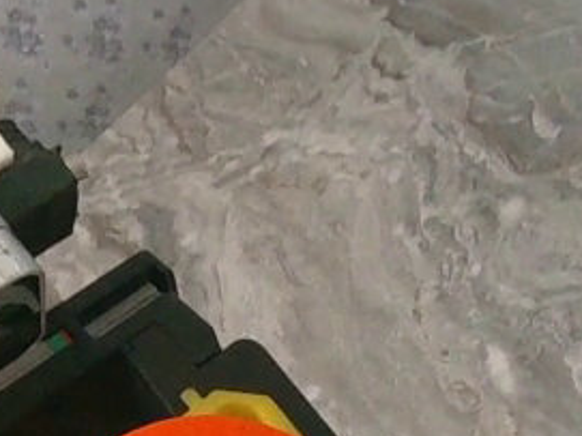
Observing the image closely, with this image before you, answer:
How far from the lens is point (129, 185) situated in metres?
0.72

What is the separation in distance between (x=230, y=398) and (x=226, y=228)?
0.47 metres

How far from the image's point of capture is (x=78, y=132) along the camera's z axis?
837 millimetres

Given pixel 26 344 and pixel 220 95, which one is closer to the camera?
pixel 26 344

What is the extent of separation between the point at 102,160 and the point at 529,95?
36.5 cm

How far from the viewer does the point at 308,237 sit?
0.61 metres

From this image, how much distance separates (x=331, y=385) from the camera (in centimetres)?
53.1

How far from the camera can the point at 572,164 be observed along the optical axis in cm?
56.4

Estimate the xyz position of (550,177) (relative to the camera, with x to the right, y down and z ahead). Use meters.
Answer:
(0.163, -0.025, 0.564)

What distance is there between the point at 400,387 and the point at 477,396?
46 millimetres

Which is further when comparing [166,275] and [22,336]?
[166,275]

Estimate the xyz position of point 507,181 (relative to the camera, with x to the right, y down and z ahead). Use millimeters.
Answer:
(140, -23, 575)

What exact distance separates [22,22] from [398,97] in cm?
34.7

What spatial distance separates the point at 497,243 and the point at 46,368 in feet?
1.36

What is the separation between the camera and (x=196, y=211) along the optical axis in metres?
0.67

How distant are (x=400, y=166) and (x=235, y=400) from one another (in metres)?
0.46

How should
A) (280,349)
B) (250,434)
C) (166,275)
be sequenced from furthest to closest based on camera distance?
(280,349) > (166,275) > (250,434)

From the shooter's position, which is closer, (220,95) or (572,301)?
(572,301)

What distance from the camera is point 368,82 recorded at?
679 millimetres

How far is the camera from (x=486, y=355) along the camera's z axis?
0.51 metres

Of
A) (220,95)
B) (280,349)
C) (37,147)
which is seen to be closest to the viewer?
(37,147)

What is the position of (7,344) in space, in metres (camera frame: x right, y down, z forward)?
(-0.050, 0.022, 0.143)

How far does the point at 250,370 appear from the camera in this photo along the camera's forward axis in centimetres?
18.0
